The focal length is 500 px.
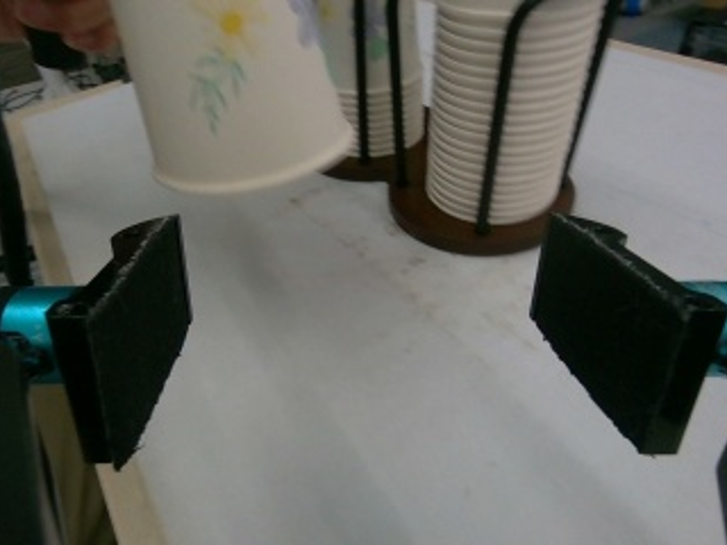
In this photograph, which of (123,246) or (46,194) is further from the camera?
(46,194)

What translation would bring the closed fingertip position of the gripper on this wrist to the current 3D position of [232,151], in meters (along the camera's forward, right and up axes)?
(0.032, -0.038, 0.043)

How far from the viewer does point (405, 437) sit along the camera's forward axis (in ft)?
0.63

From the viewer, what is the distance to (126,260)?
81 mm

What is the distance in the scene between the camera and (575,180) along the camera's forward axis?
319 millimetres

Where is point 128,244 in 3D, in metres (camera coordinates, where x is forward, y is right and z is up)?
(0.088, -0.044, 0.005)

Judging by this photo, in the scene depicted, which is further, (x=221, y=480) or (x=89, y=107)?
(x=89, y=107)

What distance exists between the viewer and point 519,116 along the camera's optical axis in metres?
0.23

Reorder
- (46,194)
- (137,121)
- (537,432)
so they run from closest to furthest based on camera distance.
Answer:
(537,432) → (46,194) → (137,121)

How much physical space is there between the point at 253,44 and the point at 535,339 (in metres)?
0.17

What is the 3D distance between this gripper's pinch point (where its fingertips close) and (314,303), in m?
0.14

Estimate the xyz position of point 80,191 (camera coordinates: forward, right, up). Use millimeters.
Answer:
(344, -207, 59)

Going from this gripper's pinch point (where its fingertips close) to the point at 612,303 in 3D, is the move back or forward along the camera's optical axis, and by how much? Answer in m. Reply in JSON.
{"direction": "back", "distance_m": 0.026}

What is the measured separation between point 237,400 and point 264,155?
11.1 cm

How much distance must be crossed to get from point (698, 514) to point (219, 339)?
19.5 cm

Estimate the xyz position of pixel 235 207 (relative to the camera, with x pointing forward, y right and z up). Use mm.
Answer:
(318, -84, 42)

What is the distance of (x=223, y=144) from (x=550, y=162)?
0.17 m

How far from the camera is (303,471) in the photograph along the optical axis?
184 millimetres

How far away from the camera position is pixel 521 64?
0.705 feet

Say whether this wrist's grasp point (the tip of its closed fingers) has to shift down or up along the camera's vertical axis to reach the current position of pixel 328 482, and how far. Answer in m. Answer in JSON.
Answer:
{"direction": "down", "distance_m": 0.071}

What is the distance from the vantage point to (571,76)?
22.5 centimetres

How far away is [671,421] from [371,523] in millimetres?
119

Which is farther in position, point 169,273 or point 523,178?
point 523,178

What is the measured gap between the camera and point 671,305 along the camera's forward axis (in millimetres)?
74

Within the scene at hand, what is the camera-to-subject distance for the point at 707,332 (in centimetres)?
7.2

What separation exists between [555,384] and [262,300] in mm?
141

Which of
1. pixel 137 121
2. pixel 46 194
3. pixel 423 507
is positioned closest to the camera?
pixel 423 507
